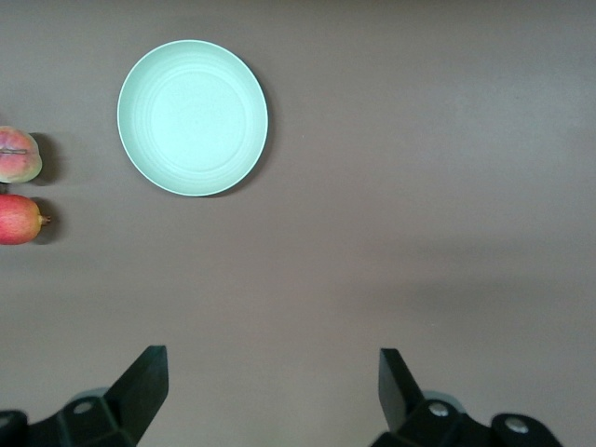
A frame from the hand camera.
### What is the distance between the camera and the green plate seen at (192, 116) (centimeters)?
55.5 cm

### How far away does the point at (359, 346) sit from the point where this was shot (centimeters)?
61.4 cm

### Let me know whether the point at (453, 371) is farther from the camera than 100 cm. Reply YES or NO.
NO

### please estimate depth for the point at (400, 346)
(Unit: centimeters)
61.2 cm

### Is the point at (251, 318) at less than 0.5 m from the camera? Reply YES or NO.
NO

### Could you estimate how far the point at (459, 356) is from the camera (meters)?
0.612 m

